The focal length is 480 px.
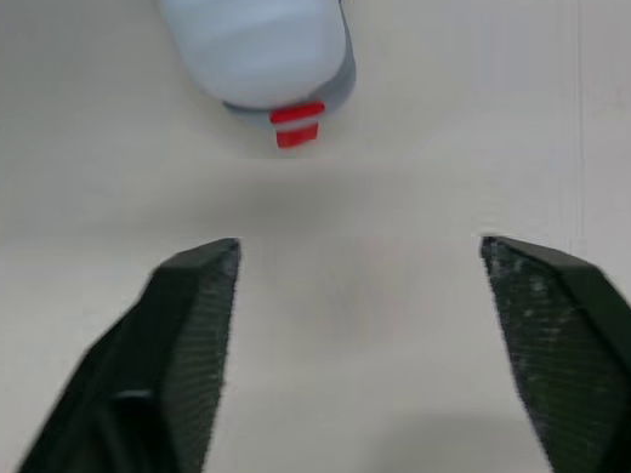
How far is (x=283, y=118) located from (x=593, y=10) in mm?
199

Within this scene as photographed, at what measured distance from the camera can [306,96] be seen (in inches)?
5.71

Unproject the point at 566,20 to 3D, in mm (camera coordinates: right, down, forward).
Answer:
(130, -112, 239)

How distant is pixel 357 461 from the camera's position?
20.5cm

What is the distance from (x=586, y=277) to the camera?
72 millimetres

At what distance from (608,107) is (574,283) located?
223 mm

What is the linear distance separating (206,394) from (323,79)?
0.327 feet

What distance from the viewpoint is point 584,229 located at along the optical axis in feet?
0.794

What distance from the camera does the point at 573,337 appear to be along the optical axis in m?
0.068

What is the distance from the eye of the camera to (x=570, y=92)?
24.0 centimetres

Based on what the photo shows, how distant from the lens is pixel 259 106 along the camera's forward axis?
0.480ft

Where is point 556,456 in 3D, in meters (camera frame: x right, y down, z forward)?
(0.037, 0.034, 0.073)

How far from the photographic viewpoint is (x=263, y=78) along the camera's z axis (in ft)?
0.444

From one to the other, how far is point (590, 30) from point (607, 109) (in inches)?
1.67

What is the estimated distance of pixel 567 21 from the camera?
0.239 meters

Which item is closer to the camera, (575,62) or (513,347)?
(513,347)

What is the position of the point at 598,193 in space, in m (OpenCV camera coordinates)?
(0.149, -0.023, 0.245)

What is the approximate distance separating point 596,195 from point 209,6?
0.711ft

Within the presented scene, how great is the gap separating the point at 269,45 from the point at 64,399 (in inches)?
4.01
